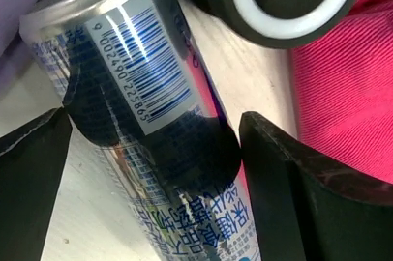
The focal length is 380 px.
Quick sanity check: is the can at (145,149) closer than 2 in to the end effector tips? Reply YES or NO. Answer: YES
